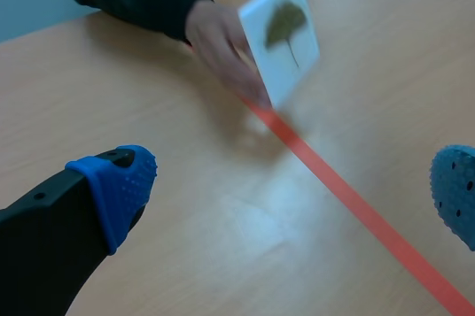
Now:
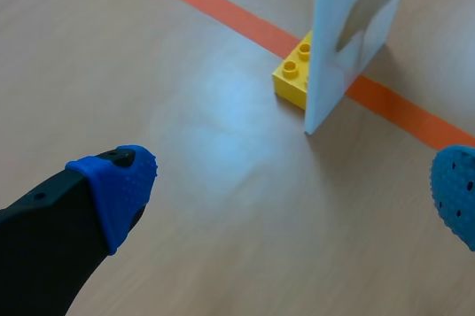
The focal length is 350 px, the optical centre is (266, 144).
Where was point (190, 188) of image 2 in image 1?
[240, 240]
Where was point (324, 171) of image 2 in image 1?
[322, 253]
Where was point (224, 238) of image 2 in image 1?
[252, 276]
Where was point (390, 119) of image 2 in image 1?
[371, 233]
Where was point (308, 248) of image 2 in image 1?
[300, 297]
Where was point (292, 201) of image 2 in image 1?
[297, 266]
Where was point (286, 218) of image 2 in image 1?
[292, 275]
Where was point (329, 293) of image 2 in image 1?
out of view
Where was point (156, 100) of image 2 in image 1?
[233, 182]
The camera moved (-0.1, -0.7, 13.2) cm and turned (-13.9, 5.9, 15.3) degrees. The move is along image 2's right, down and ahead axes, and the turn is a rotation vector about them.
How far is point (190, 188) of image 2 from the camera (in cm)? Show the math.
In image 1: (240, 240)
Lens distortion: small
Corrected for the turn = (240, 240) rotated by (13.9, -5.9, -15.3) degrees = (220, 162)
Parallax in x = 220 − 190 = 30 px
Pixels from centre = 220 − 266 = -46 px
Depth = (focal length × move right − pixels from centre × move ahead) ÷ parallax = (350 × (-0.1) − (-46) × 13.2) ÷ 30 = (-35 − (-607.2)) ÷ 30 = 572.2 ÷ 30 = 19.1 cm
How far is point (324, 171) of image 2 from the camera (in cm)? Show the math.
In image 1: (322, 253)
Lens distortion: small
Corrected for the turn = (322, 253) rotated by (13.9, -5.9, -15.3) degrees = (299, 152)
Parallax in x = 299 − 324 = -25 px
Pixels from centre = 299 − 266 = 33 px
Depth = (focal length × move right − pixels from centre × move ahead) ÷ parallax = (350 × (-0.1) − 33 × 13.2) ÷ (-25) = (-35 − 435.6) ÷ (-25) = -470.6 ÷ (-25) = 18.8 cm
